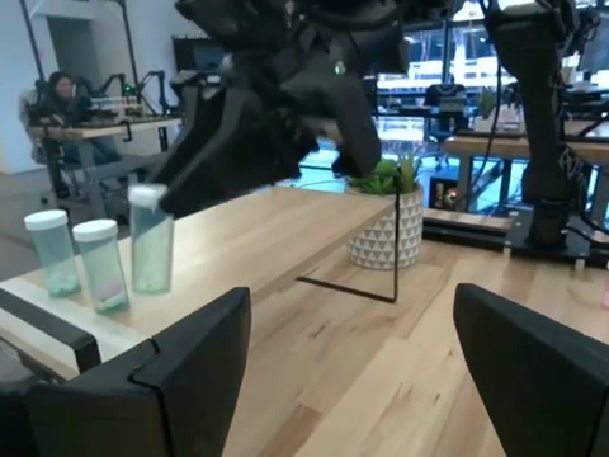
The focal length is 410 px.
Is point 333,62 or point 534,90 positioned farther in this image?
point 534,90

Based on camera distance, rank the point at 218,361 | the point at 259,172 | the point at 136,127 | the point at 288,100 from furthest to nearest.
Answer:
the point at 136,127, the point at 259,172, the point at 288,100, the point at 218,361

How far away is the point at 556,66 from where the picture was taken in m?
0.49

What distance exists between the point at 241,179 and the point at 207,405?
0.17 m

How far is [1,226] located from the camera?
3299 mm

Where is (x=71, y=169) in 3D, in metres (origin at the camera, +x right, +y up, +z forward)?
(-1.876, 0.475, 3.339)

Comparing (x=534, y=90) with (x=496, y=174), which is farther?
(x=496, y=174)

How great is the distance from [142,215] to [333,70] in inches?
5.54

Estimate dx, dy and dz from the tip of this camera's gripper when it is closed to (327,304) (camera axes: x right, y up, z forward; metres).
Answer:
(0.020, -0.086, 0.467)

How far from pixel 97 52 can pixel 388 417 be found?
4.88 metres

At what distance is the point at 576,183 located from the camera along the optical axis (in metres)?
0.63

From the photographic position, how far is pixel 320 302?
58.1 centimetres

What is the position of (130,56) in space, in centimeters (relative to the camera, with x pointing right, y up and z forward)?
(-178.3, 175.6, 423.0)

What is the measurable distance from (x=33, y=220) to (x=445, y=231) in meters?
0.67

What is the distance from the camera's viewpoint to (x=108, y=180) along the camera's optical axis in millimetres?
3469

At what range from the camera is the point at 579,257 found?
2.071 feet

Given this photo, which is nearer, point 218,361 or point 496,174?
point 218,361

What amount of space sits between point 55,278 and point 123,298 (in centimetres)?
6.4

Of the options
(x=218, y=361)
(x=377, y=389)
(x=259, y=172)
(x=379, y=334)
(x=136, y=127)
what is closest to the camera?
(x=218, y=361)

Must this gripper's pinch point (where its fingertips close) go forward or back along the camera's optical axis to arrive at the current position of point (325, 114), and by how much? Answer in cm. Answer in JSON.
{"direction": "forward", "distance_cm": 8.9}

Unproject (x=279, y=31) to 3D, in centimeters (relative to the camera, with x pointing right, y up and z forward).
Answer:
(-1.4, 10.8, 22.6)

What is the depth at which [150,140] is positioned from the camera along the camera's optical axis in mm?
3712

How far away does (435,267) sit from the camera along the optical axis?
2.199ft

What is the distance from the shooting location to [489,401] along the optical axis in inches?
3.47

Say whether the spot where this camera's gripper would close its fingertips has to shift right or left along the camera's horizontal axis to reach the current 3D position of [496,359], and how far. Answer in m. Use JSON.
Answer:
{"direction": "right", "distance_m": 0.028}

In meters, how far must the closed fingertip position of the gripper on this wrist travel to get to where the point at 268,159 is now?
0.15

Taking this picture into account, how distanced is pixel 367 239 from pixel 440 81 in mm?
3504
